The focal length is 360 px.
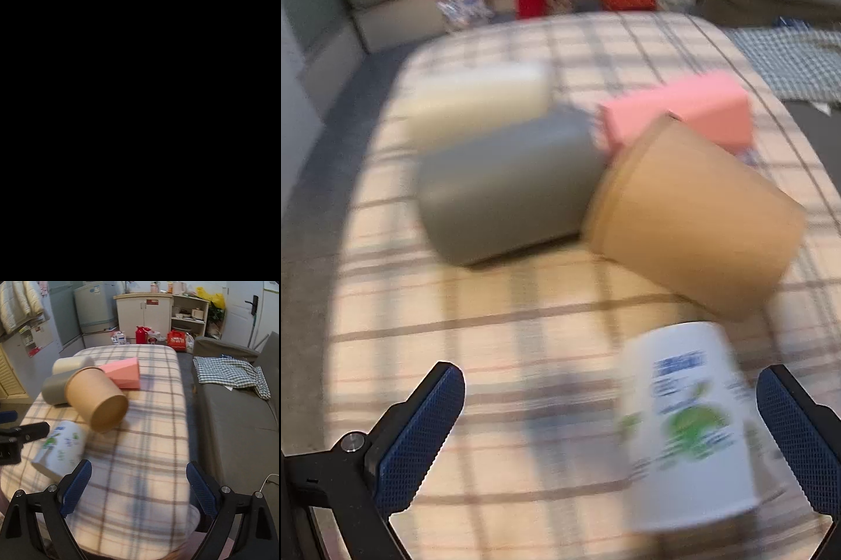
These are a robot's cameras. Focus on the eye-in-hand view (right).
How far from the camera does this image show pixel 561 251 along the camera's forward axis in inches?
8.71

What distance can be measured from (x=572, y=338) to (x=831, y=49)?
0.956 metres

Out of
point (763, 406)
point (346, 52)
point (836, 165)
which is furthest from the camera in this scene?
point (346, 52)

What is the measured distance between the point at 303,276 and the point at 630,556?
1.069 meters

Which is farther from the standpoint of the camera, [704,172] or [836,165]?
[836,165]

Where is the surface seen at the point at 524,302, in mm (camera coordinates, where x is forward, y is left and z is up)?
(209, 21, -13)

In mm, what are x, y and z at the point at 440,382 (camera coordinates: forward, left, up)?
(97, 35, -30)

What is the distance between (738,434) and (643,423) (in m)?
0.037

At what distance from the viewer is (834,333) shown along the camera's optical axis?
0.585ft

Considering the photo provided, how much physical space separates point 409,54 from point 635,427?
180.3 centimetres

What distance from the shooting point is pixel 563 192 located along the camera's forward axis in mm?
177

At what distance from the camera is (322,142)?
1.117m

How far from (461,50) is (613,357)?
0.376 meters

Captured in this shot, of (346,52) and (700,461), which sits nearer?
(700,461)

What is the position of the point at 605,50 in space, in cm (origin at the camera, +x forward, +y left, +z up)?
(32.2, -4.0, 24.3)

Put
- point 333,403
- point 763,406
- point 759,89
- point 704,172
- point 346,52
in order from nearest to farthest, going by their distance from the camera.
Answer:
point 763,406, point 704,172, point 333,403, point 759,89, point 346,52

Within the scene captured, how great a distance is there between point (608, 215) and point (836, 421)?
0.122 metres

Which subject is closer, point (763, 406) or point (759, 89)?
point (763, 406)

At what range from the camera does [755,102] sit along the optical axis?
27.3 cm

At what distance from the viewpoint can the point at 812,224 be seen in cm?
21.3

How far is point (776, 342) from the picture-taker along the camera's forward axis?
0.599ft

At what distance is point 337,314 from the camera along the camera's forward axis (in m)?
0.215

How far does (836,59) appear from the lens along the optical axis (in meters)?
0.544
